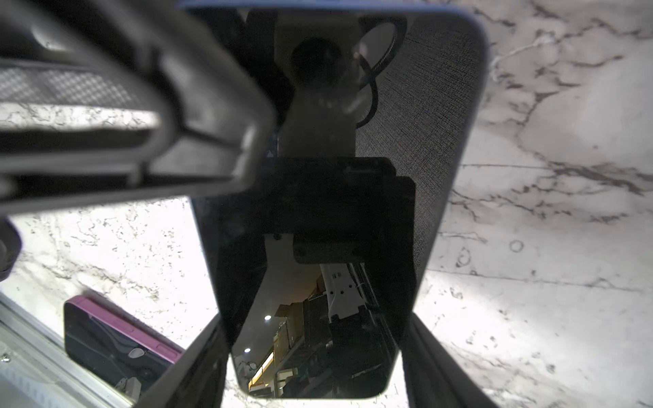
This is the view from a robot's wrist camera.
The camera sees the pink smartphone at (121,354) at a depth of 7 inches.
